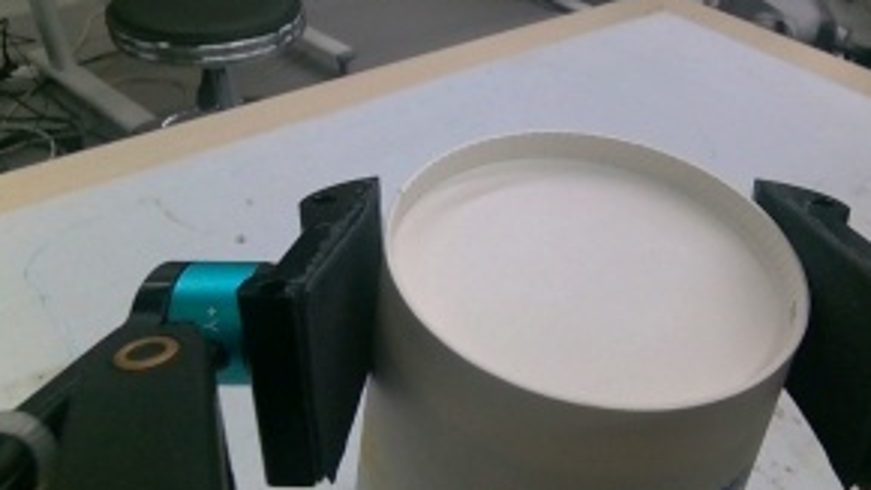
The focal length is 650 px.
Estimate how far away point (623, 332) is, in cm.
8.2
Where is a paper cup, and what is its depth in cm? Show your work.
Position in the image: (593, 302)
Endpoints: (379, 345), (772, 399)
Span in the image = sqrt((772 - 379)**2 + (399 - 345)**2) = 397 px
Actual span ~ 4.9 cm
Distance from the camera = focal length * actual span / span in the image = 650 * 4.9 / 397 = 8.0 cm
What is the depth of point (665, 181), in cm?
11.1
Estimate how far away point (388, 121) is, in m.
0.464
